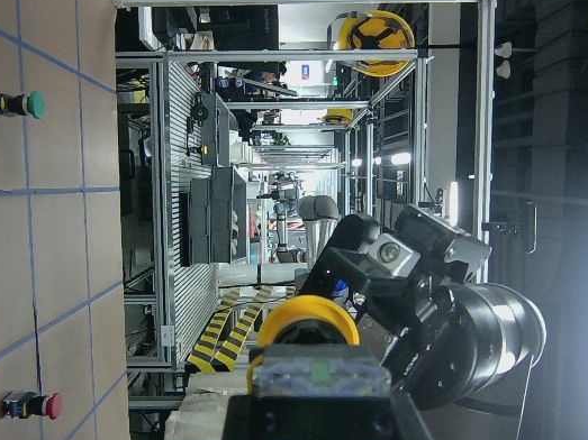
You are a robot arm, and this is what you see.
<question>Camera distance of the cap at column 307, row 322, in mm?</question>
<answer>About 184 mm.</answer>
<question>depth from camera for the point at column 270, row 364
I need it in mm.</question>
<answer>About 143 mm.</answer>
<question>What's the camera depth reading for the point at column 376, row 369, in mm?</question>
<answer>About 142 mm.</answer>
<question>What's the depth of the point at column 309, row 356 in this frame, in mm?</question>
<answer>About 149 mm.</answer>
<question>How far is the cap at column 307, row 322 located from the point at column 309, row 356, in mm?</question>
<answer>About 35 mm.</answer>
<question>how far is the point at column 207, row 190 from the point at column 270, row 364 in real life
I need it in mm.</question>
<answer>About 2086 mm.</answer>
<question>Can you tell me whether the point at column 186, row 58 or the point at column 195, row 82 is closer to the camera?</question>
<answer>The point at column 186, row 58.</answer>
